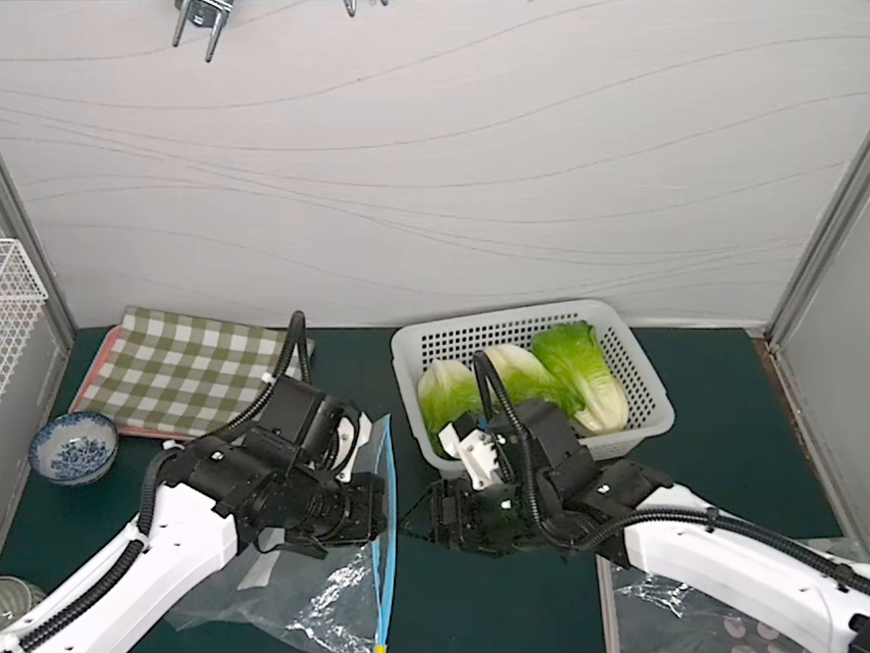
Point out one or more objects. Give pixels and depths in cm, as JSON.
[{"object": "blue white porcelain bowl", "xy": [75, 448], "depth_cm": 107.1}, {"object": "green checkered cloth", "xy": [168, 373], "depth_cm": 117.6}]
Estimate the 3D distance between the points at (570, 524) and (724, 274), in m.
0.74
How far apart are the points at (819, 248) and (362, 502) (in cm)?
84.8
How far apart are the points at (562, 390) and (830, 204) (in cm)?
48.1
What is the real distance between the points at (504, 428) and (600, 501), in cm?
10.1
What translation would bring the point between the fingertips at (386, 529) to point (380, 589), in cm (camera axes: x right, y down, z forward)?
-0.5, 5.9, -2.1
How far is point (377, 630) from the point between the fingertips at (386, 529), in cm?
10.3
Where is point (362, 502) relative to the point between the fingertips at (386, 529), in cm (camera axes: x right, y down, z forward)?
-2.1, -4.1, -9.6
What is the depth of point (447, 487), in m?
0.74
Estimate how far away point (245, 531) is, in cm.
55.4
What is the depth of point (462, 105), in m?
0.96
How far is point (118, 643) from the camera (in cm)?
47.2
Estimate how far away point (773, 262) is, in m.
1.17
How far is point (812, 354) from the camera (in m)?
1.20
